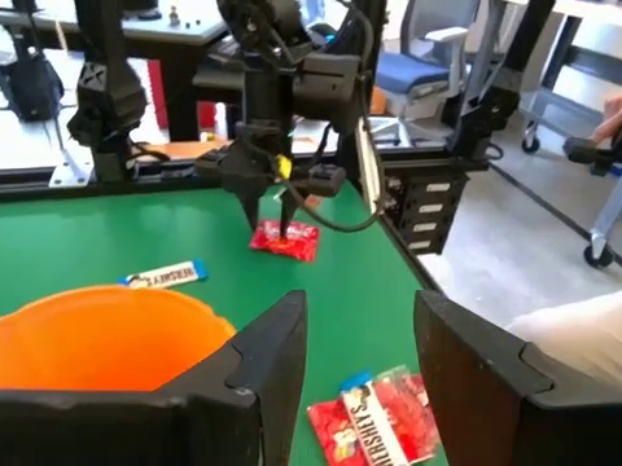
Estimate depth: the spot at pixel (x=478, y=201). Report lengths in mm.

2349 millimetres

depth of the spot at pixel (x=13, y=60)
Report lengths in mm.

2533 millimetres

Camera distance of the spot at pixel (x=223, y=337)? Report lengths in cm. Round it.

25 centimetres

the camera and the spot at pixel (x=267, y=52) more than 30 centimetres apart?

Yes

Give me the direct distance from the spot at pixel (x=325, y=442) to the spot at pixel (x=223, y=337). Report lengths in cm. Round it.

14 centimetres

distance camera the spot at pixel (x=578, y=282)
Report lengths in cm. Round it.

183 centimetres

